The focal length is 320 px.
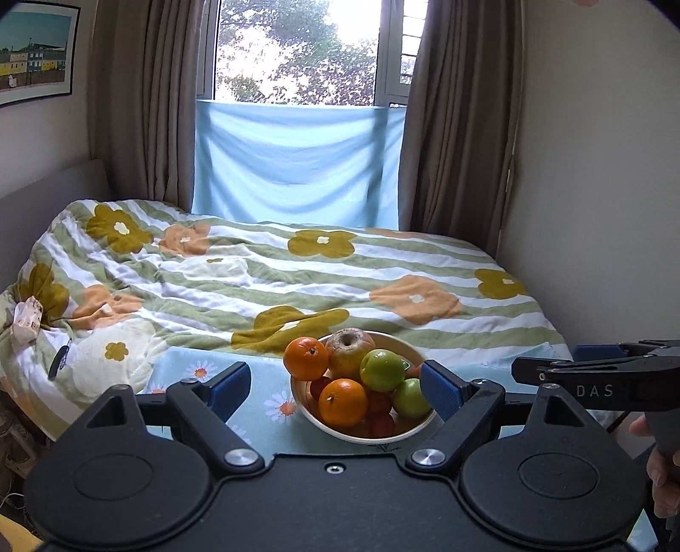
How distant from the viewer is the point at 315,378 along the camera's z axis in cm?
39.2

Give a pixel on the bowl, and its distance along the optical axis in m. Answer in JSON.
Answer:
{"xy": [408, 429], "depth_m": 0.353}

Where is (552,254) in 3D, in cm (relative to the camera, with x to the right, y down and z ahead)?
(87.8, -16.2, 105.4)

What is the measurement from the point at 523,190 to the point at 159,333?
1.56 metres

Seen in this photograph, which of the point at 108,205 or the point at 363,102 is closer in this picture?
the point at 108,205

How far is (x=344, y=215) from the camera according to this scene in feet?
5.55

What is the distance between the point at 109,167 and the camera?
1.30m

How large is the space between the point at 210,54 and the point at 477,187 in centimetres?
157.2

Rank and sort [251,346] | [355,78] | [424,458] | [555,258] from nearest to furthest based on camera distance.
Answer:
[424,458], [251,346], [555,258], [355,78]

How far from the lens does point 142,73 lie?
1.07 metres

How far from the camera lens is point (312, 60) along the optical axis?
51.29 inches

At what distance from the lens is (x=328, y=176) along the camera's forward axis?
159.3cm

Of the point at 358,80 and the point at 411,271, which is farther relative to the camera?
the point at 358,80

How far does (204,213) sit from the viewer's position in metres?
1.67

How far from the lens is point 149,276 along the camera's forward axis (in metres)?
1.00

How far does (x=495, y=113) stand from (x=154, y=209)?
1.75 m

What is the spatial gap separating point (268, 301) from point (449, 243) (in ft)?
2.97

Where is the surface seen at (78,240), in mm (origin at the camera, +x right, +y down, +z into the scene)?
(-985, -209, 912)
